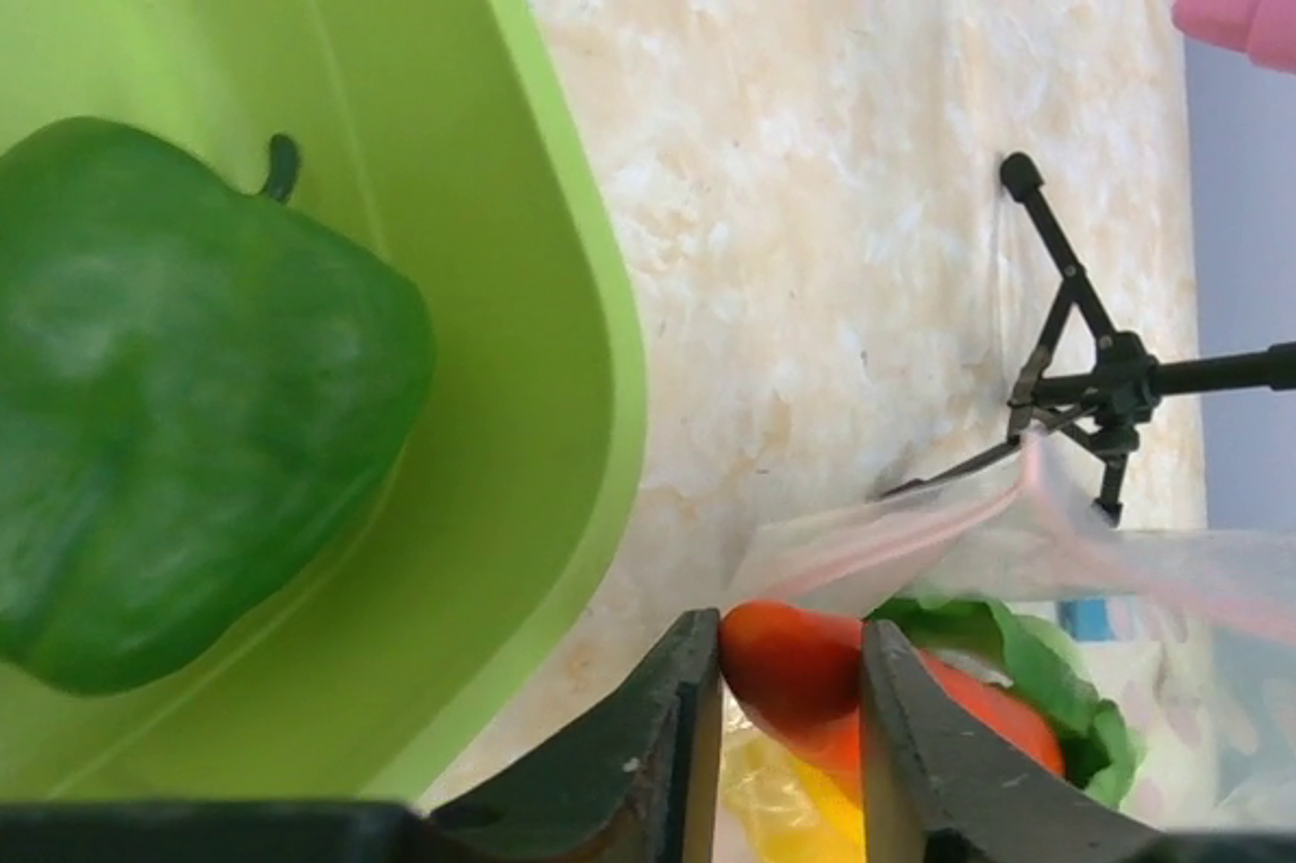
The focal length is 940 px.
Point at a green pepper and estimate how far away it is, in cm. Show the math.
Pixel: (157, 353)
Endpoints: (31, 675), (225, 182)
Size in the image = √((225 − 31)² + (675 − 182)²) = 530 px
Physical size ≈ 8.2 cm
Distance = focal length × physical size ÷ size in the image = 940 × 8.2 ÷ 530 = 14.5 cm
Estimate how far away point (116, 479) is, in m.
0.14
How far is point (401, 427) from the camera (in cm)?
16.4
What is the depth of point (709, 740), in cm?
12.1
